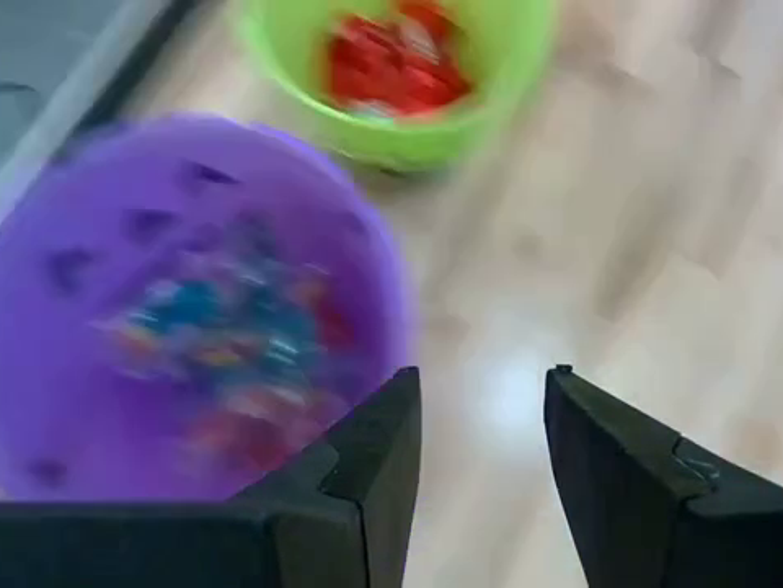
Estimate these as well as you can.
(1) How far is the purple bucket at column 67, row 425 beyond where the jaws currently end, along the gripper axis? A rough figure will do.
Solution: 10 cm
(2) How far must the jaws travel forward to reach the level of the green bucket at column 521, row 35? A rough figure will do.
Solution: 22 cm
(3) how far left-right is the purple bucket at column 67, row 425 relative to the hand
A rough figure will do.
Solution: 18 cm left
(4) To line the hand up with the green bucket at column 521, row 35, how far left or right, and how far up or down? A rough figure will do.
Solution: 3 cm right and 9 cm up
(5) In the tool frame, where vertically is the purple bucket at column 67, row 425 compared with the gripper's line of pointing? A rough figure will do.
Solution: 8 cm down
